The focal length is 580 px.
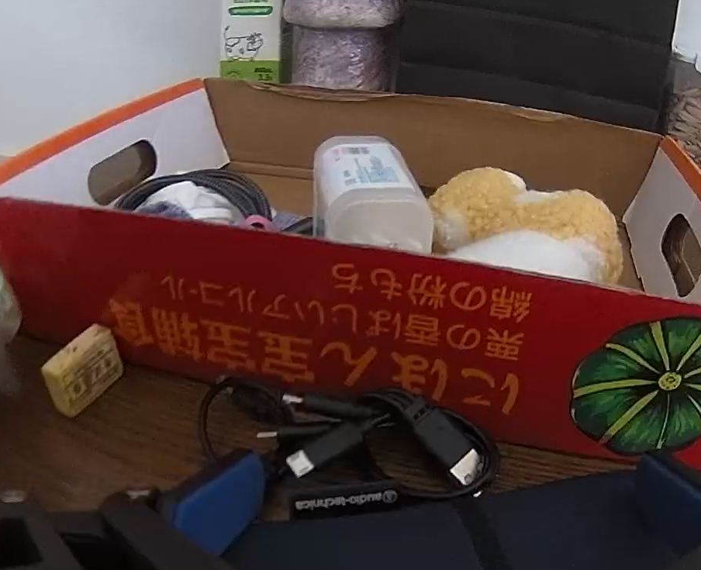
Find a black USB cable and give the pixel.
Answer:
(374, 427)

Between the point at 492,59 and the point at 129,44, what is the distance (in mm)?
573

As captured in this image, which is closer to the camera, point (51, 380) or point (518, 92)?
point (51, 380)

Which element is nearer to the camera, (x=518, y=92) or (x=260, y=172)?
(x=260, y=172)

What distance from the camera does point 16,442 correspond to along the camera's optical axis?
7.39 inches

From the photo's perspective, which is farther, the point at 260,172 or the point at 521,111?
the point at 260,172

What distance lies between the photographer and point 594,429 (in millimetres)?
176

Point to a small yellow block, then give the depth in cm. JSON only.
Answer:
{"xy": [83, 369], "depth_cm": 20.1}

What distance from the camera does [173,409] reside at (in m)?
0.207

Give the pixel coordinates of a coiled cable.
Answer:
(195,195)

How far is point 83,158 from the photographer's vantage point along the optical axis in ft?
0.941

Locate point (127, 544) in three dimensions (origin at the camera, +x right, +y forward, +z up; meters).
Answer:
(-0.034, 0.075, -0.037)

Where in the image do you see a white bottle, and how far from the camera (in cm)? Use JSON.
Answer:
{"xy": [370, 202], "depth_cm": 21.2}

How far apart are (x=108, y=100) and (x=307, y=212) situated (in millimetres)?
660

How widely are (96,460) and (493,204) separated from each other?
19.5 cm

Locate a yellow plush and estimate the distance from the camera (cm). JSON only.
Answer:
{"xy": [529, 226], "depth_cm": 22.8}

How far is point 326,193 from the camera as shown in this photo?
9.07 inches

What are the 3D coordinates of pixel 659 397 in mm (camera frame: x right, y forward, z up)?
(97, 162, -35)

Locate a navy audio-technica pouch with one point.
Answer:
[451, 544]

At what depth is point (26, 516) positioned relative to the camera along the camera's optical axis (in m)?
0.075

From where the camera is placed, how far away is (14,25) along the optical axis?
33.78 inches

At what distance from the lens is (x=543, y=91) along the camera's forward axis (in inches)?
19.71

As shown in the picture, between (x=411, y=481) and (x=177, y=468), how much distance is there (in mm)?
79
